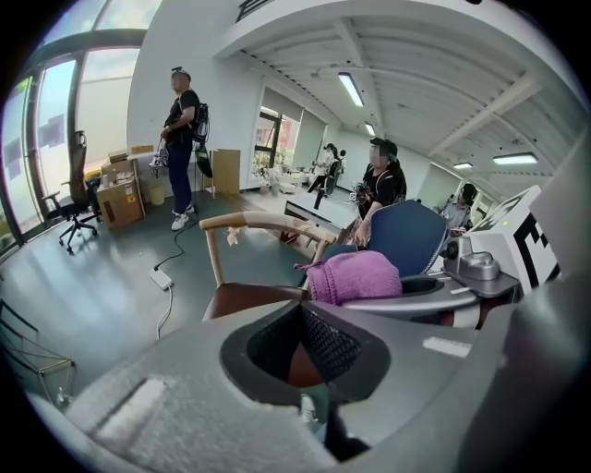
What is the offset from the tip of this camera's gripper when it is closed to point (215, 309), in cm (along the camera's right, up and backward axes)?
(-27.3, -18.4, -27.1)

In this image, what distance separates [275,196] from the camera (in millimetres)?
3255

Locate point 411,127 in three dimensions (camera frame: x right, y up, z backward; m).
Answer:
(3.052, 2.925, -2.567)

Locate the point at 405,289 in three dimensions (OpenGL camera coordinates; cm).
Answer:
(11.4, -5.8, -12.2)

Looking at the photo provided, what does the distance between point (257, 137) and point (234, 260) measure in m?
3.102

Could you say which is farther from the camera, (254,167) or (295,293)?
(254,167)

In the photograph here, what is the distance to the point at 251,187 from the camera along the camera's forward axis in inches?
125.82

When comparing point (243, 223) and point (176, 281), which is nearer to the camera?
point (243, 223)

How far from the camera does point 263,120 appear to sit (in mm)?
2701

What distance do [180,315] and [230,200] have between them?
1957mm

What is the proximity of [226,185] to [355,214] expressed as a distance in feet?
8.218

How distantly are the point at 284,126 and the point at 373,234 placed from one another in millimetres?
3946

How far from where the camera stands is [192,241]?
3.666ft

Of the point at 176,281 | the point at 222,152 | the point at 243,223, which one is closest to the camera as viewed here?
the point at 243,223

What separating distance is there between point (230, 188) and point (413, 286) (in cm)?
314.6

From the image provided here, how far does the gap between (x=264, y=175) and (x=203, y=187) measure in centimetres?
164.6

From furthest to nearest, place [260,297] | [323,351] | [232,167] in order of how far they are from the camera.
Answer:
[232,167]
[260,297]
[323,351]

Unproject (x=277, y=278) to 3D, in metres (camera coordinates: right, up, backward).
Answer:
(-0.157, -0.330, -1.031)

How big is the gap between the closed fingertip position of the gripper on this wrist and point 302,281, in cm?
82.7

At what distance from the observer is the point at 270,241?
4.578 ft

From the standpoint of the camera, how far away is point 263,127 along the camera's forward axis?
9.287 ft

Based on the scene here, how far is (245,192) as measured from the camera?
3040 mm

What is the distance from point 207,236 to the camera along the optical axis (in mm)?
351

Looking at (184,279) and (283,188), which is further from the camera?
(283,188)

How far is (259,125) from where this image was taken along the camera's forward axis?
2.696m

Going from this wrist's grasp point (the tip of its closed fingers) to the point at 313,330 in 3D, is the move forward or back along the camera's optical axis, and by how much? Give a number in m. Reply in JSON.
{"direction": "back", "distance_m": 0.026}

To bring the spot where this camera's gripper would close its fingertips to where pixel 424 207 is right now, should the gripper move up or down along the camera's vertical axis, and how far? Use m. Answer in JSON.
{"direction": "up", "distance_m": 0.196}
